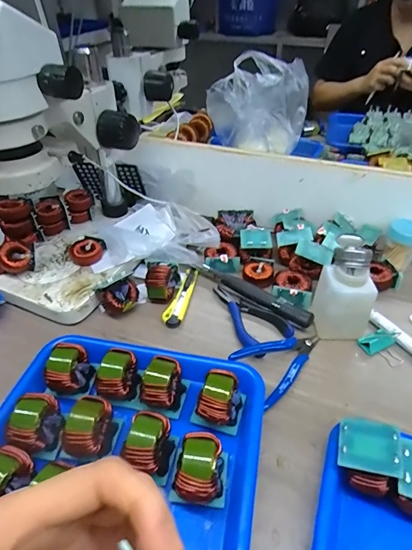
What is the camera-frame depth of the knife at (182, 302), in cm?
50.2
